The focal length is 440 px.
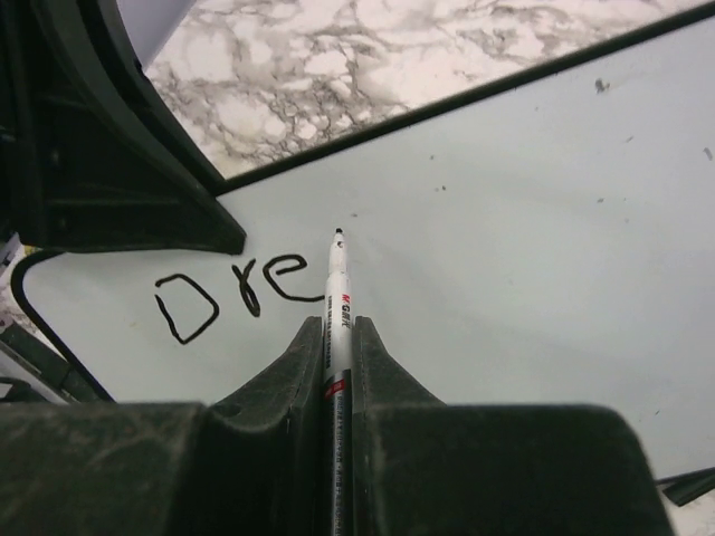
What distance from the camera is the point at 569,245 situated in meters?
0.215

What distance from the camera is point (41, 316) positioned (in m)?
0.227

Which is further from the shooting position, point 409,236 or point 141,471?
point 409,236

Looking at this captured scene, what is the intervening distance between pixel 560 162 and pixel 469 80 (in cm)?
32.6

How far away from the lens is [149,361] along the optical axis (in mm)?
242

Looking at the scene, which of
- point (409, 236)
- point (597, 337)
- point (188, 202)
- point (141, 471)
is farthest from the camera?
point (597, 337)

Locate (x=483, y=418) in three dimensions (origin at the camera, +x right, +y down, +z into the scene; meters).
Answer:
(0.010, 0.012, 0.036)

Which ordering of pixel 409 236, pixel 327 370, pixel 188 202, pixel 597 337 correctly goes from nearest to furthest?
pixel 327 370, pixel 188 202, pixel 409 236, pixel 597 337

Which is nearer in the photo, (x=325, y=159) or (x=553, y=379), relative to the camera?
(x=325, y=159)

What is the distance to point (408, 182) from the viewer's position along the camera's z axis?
0.198 meters

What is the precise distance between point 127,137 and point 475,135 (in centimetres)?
13.8

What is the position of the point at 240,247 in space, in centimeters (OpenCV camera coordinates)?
(-5.7, -1.1, 20.7)

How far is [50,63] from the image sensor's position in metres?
0.139

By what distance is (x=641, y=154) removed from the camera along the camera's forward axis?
194 millimetres

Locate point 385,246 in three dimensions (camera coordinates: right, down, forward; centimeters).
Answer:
(1.2, -1.2, 21.3)

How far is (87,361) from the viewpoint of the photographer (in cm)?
24.1

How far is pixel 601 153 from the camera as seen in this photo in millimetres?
193

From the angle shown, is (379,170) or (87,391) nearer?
(379,170)

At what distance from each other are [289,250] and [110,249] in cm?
7.8

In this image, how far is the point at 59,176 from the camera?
163 millimetres

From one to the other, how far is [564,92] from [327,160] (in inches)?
4.04

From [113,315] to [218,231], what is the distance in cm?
8.2

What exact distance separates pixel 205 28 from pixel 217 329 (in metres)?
0.553
